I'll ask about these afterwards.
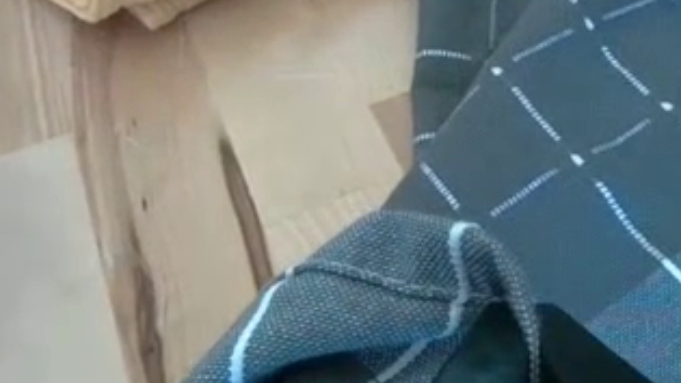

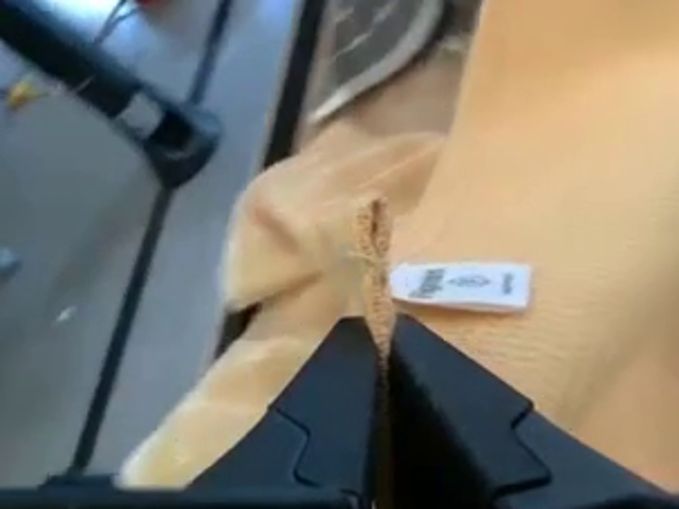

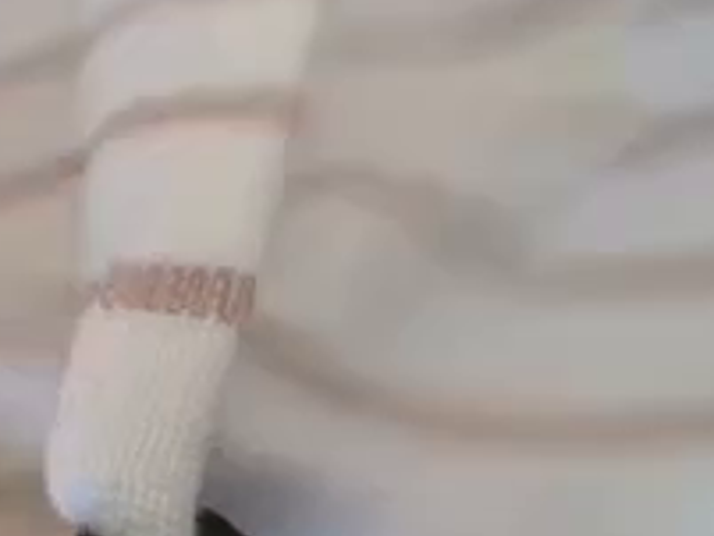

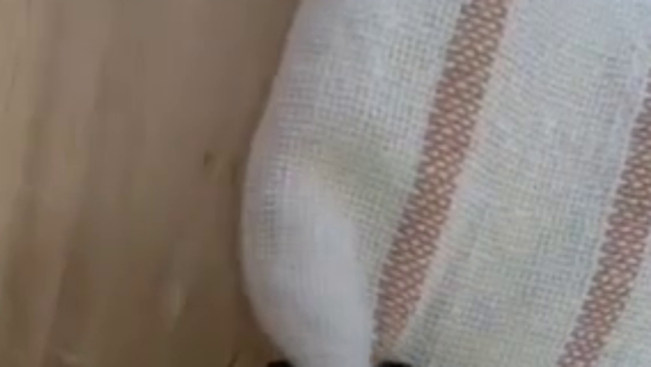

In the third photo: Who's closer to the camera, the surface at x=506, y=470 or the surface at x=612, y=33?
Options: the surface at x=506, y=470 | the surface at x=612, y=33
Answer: the surface at x=506, y=470
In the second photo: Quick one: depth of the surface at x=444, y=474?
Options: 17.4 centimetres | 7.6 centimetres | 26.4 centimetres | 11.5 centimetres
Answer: 7.6 centimetres
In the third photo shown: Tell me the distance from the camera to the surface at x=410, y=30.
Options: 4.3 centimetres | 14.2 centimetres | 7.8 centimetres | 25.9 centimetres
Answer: 25.9 centimetres
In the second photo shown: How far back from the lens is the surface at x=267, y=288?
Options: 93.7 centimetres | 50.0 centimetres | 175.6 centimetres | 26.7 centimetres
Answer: 50.0 centimetres
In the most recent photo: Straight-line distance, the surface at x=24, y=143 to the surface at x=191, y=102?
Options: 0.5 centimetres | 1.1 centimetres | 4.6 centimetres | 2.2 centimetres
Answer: 2.2 centimetres
